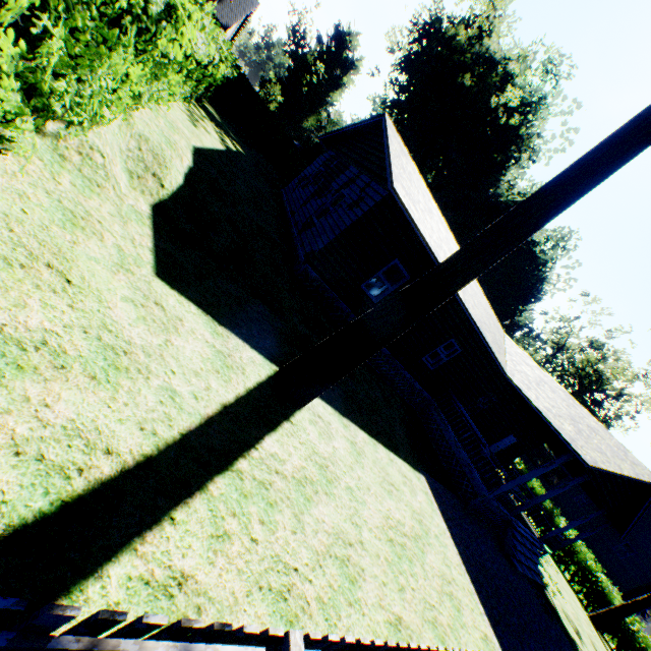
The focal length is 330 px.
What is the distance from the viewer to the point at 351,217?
10703 mm

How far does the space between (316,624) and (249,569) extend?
1134 millimetres

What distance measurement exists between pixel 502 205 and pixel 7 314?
4832cm

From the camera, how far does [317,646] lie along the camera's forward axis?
7.20 feet

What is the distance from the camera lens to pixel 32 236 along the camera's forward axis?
151 inches

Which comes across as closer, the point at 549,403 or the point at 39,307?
the point at 39,307

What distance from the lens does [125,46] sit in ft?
11.6

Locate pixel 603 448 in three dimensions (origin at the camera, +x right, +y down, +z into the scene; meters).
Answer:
(11.08, 4.88, 12.96)

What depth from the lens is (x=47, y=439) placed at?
2697 millimetres

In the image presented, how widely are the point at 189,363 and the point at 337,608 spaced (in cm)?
377

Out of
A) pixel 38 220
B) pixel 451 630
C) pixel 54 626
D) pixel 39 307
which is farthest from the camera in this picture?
pixel 451 630

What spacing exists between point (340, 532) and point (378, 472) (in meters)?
2.97

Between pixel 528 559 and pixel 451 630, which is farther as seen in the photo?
pixel 528 559

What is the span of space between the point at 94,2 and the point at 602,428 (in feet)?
69.4

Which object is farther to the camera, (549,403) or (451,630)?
(549,403)

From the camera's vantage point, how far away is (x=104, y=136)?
5.88 m

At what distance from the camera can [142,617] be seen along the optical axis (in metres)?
1.42

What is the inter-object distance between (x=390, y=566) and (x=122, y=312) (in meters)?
6.05

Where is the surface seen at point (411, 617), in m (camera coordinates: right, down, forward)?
(1.41, 4.81, 5.36)

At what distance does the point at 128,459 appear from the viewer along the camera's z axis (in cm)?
315

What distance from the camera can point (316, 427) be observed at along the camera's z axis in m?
6.73

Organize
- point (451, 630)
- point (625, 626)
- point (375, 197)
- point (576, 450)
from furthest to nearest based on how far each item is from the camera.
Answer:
point (625, 626) > point (576, 450) > point (375, 197) > point (451, 630)

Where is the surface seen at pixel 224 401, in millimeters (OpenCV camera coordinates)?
(-1506, 1128, 4844)
